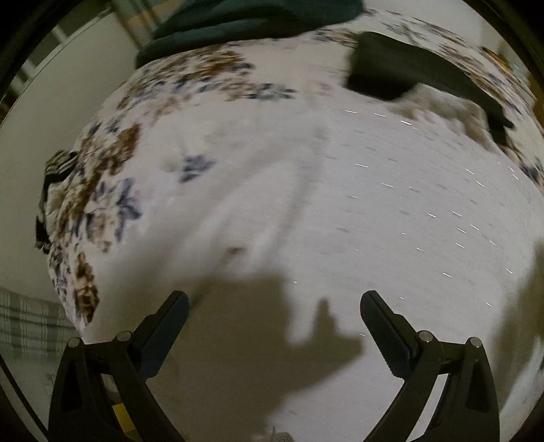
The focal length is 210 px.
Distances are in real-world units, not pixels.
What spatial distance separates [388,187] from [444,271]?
0.342 ft

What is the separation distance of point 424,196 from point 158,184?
1.108 feet

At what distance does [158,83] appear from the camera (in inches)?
16.52

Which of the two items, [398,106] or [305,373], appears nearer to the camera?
[305,373]

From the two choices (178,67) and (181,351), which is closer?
(181,351)

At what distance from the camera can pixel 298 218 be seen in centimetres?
19.7

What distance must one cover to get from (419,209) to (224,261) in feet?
0.67

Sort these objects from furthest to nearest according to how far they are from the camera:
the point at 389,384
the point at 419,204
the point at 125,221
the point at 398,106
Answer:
the point at 125,221, the point at 398,106, the point at 419,204, the point at 389,384

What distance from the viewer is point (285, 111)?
25.7 cm

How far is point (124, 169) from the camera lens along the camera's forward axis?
30.2cm

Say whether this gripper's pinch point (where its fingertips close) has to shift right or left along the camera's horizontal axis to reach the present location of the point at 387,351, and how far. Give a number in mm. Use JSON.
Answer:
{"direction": "right", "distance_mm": 53}

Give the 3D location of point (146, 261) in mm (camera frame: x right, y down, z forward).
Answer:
(-157, 37, 223)

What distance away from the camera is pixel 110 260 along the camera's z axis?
0.24 metres

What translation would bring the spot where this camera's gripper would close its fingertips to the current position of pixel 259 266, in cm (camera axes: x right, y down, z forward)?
(-1.2, -0.2, 5.9)

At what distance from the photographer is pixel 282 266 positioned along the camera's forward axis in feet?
0.61

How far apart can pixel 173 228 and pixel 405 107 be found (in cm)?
34.1

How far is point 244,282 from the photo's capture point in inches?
7.41

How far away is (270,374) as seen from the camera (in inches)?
6.06

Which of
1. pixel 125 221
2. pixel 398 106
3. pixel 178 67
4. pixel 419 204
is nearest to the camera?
pixel 419 204

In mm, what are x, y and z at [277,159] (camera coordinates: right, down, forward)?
(6, -82, 228)

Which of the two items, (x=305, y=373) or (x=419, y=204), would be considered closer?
(x=305, y=373)

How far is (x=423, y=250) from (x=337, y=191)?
0.343 feet

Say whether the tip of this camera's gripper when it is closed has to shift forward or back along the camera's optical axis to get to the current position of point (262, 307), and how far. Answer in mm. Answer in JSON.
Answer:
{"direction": "forward", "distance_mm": 46}

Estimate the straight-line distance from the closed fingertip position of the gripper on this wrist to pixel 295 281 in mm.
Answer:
53

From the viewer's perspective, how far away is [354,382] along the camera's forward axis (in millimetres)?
136

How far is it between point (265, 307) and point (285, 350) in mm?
43

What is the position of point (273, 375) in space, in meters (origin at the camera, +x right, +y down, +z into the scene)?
(0.001, 0.128, 0.153)
